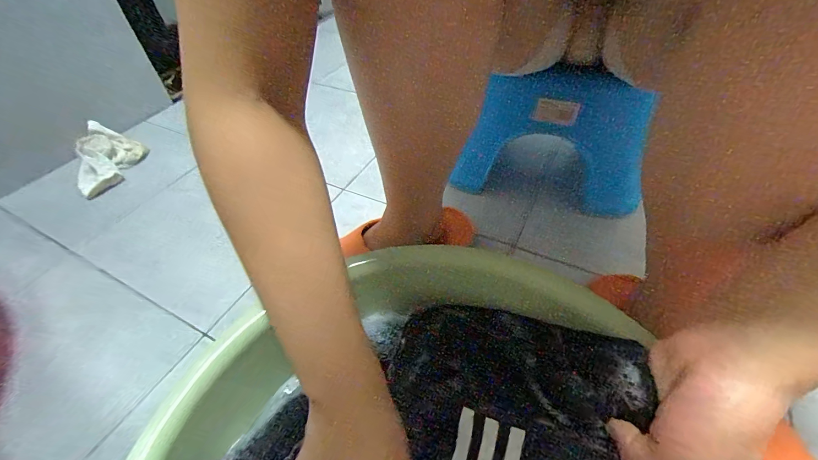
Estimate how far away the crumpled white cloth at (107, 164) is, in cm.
69.2
